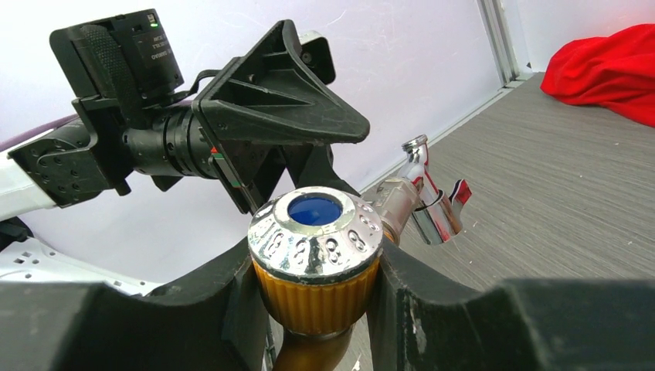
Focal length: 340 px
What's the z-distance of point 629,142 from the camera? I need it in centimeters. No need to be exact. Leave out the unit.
43

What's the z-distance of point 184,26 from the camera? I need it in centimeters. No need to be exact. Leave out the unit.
57

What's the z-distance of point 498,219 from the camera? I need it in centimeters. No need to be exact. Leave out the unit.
45

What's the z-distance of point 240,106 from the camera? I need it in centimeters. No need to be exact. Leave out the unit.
16

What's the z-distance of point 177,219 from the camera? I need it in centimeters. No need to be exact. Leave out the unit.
69

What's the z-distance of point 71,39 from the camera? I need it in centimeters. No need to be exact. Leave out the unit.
21

